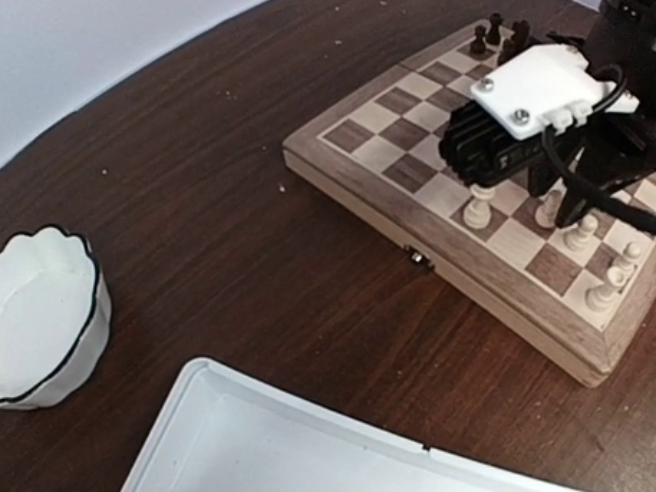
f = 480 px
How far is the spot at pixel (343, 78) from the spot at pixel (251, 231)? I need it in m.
0.200 m
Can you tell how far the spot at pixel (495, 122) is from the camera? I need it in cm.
19.3 cm
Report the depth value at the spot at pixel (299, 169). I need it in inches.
14.9 in
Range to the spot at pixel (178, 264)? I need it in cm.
34.6 cm
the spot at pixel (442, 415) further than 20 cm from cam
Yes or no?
yes
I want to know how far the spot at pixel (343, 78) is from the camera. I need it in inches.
18.2 in
